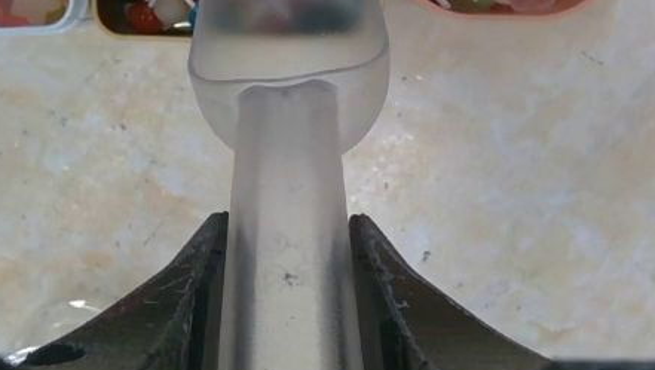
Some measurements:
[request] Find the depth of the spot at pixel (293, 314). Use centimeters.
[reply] 11.5 cm
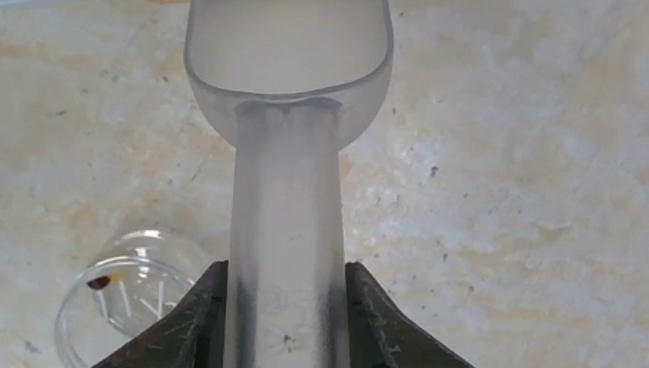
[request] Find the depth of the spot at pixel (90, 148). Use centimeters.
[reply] 35.7 cm
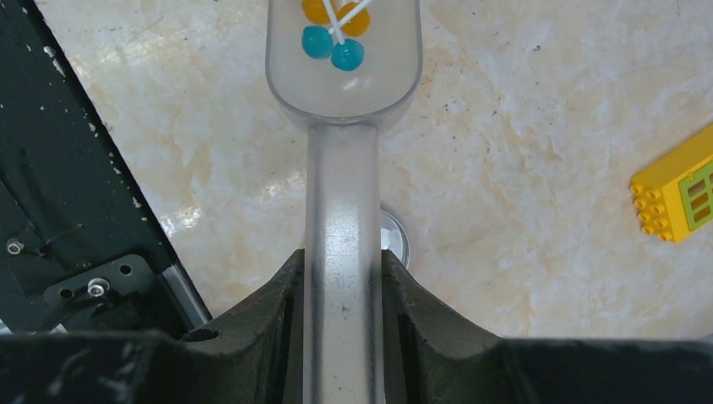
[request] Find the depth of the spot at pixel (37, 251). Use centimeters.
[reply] 24.9 cm
